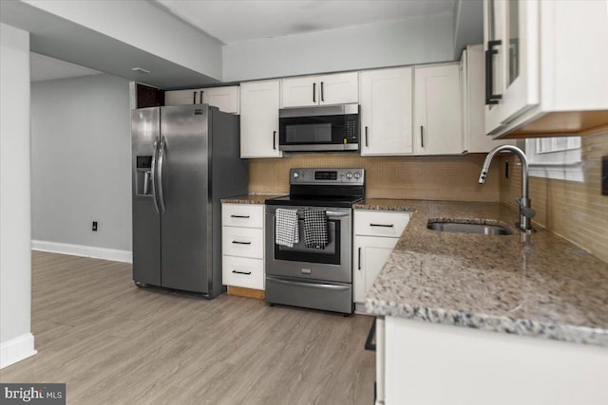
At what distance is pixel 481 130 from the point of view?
2.69 metres

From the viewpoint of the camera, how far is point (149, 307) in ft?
10.4

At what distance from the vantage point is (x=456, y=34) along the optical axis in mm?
2561

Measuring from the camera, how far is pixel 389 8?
2.87 metres

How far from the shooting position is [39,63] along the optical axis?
432 cm

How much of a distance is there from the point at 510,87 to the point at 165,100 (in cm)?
394

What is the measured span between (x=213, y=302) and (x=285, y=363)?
130cm

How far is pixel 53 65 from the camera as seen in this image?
4.42m

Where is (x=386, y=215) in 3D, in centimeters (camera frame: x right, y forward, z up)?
(64, 288, -10)

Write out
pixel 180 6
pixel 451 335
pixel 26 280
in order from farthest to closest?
pixel 180 6 → pixel 26 280 → pixel 451 335

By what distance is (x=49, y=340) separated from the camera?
8.21 ft

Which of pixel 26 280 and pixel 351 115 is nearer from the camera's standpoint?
pixel 26 280

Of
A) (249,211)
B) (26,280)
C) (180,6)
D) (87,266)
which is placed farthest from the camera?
(87,266)

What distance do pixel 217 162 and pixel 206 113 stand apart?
450 mm

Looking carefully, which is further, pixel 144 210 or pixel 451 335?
pixel 144 210

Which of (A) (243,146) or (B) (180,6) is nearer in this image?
(B) (180,6)

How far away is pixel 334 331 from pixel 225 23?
8.82 feet

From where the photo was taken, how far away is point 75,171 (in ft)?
16.6

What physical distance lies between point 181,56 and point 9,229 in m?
1.85

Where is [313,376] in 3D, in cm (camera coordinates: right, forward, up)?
(6, 209, -99)

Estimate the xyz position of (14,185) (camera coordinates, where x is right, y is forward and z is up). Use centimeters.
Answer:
(-180, 229, 11)

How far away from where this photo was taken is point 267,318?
9.68 feet

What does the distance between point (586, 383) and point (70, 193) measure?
584 cm
